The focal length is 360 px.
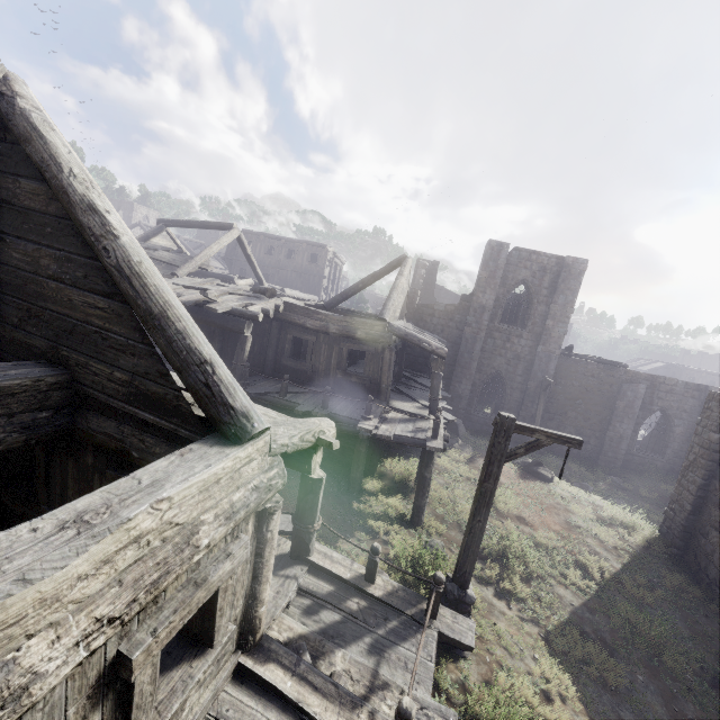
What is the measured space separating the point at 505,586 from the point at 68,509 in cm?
1094

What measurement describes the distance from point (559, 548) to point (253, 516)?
12371 millimetres

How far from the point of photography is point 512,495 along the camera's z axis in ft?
48.1

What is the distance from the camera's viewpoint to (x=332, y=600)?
593 cm

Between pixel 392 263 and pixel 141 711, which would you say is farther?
pixel 392 263

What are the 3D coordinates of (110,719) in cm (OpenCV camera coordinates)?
(-176, 254, 254)

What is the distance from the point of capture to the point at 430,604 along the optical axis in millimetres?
5559

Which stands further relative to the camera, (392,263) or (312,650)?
(392,263)

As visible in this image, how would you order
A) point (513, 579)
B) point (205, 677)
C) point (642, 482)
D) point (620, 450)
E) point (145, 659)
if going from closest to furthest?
point (145, 659) → point (205, 677) → point (513, 579) → point (642, 482) → point (620, 450)

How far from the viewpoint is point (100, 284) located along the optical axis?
3980mm

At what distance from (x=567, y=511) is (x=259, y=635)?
13833mm

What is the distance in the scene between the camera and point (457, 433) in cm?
2014

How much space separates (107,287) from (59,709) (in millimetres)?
3537

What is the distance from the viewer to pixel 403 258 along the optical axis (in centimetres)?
1727

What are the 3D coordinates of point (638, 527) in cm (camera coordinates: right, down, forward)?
(1056, 633, 1365)

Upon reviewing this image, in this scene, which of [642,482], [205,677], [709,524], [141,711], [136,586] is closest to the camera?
[136,586]

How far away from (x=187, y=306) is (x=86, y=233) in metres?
8.40

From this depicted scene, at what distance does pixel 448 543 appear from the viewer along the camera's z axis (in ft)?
36.8

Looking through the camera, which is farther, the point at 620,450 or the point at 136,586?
the point at 620,450

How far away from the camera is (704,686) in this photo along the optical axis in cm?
824

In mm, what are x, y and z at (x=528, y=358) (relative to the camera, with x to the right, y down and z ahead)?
(10818, -109, 23156)

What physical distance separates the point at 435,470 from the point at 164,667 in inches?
532

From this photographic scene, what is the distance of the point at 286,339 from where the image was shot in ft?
48.2
